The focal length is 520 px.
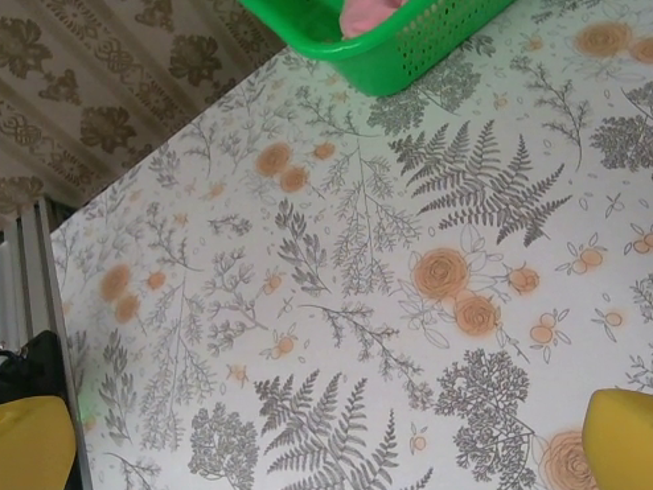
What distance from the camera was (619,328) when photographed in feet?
1.015

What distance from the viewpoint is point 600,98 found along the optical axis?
38.6cm

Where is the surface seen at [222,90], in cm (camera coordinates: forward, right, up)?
(67.5, -13.8, 20.5)

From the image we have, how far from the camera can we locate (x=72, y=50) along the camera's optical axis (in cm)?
56.0

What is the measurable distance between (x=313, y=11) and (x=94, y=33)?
248 mm

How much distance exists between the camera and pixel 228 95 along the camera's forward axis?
1.944 feet

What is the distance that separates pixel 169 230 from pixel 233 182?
0.268 feet

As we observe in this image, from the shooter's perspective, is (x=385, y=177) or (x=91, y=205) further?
(x=91, y=205)

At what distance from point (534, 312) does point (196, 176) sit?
14.36 inches

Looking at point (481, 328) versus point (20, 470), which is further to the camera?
point (481, 328)

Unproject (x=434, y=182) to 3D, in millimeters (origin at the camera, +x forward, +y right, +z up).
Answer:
(414, 86, 50)

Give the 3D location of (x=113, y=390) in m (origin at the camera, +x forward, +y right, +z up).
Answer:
(0.454, -0.187, -0.127)

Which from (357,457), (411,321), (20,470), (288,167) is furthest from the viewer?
(288,167)

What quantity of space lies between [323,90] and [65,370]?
37.2 centimetres

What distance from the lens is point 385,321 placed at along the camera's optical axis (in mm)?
376

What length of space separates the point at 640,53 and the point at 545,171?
0.409ft

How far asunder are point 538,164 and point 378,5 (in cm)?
19.7

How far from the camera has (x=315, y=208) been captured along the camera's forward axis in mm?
454

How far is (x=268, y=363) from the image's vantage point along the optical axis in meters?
0.400

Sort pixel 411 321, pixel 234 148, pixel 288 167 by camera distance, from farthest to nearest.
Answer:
pixel 234 148 > pixel 288 167 > pixel 411 321

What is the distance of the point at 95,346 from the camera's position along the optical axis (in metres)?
0.489

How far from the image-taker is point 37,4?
51.6 cm

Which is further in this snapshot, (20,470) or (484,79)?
(484,79)
